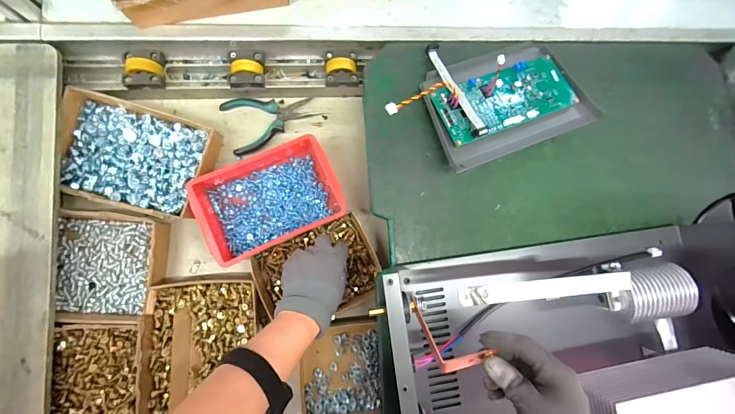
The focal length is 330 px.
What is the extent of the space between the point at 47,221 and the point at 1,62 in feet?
0.736

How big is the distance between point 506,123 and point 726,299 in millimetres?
370

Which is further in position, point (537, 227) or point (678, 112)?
point (678, 112)

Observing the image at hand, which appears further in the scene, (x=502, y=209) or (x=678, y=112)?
(x=678, y=112)

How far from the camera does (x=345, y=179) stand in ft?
1.824

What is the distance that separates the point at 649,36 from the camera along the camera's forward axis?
0.539m

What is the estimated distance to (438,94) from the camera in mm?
459

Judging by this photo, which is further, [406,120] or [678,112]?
[678,112]

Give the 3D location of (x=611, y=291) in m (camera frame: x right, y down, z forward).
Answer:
(0.283, 0.098, 0.381)

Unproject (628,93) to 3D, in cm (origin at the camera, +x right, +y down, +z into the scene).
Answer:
(41.4, -17.9, 52.0)

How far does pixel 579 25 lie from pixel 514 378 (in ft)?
1.791

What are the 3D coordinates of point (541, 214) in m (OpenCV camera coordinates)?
(0.259, 0.011, 0.487)

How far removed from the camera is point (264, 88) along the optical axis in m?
0.522

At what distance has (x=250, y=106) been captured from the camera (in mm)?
537

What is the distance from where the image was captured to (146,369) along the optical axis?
17.60 inches

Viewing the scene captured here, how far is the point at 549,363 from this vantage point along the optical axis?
30.9 centimetres

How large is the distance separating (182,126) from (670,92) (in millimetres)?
774

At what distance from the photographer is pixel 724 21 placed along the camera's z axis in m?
0.567

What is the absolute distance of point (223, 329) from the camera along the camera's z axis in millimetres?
481

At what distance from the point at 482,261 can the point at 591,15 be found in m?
0.448

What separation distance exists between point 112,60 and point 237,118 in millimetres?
192
